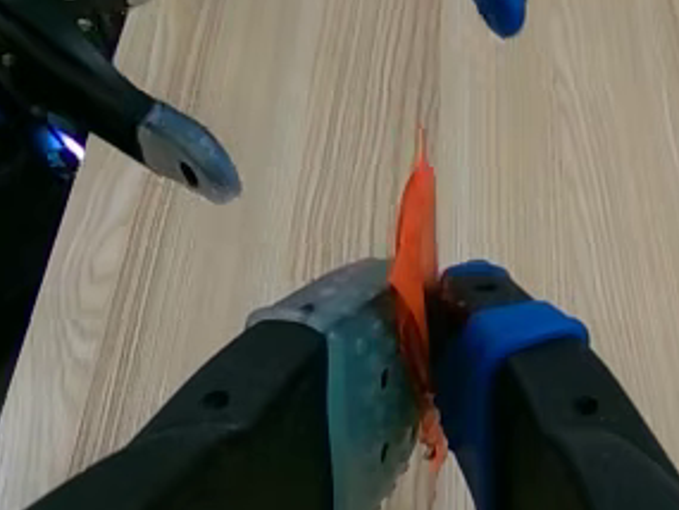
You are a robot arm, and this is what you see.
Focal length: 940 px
<question>What's the z-distance of point (522,463) from the camera?</question>
<answer>94 millimetres</answer>
<question>Tell me how far it is between point (522,463) and point (632,308).</question>
<answer>418 millimetres</answer>
<question>closer one? point (253,179) / point (282,489)</question>
<answer>Point (282,489)</answer>
<question>From the camera, how far is point (632,308)?</question>
<answer>489 millimetres</answer>
